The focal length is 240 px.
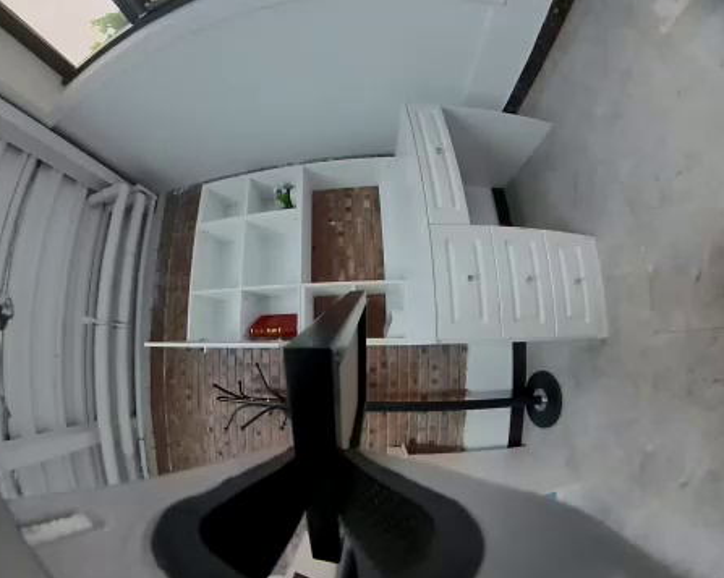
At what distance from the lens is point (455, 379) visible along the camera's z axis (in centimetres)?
143.3

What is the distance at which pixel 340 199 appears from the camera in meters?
1.699

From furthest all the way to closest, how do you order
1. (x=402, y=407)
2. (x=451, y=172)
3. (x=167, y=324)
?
(x=167, y=324), (x=402, y=407), (x=451, y=172)

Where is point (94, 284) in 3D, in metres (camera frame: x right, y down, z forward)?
(-2.042, -0.140, 1.237)

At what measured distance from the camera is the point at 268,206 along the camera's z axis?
5.225 ft

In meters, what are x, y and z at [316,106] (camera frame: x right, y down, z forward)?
(-0.215, -1.065, 1.270)

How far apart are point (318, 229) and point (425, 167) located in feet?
2.897

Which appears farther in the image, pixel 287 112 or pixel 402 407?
pixel 287 112

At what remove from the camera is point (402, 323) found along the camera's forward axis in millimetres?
1205

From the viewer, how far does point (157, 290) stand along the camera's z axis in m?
1.557

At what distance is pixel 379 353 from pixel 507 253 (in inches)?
35.27

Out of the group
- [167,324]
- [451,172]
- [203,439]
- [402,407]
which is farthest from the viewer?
[167,324]

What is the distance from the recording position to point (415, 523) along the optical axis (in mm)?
54

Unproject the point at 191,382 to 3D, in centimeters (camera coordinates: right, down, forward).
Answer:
(-120.2, 64.7, 138.3)

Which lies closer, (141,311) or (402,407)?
(402,407)

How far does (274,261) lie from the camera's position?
1.512 m

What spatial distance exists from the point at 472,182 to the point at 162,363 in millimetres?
2611

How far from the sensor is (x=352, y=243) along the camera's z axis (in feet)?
5.315

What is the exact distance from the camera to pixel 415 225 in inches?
40.51

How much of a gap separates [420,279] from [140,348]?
6.343 feet

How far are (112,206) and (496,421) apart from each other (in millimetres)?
3318

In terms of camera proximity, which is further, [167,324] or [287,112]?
[167,324]

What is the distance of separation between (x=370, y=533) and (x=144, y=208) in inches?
94.23
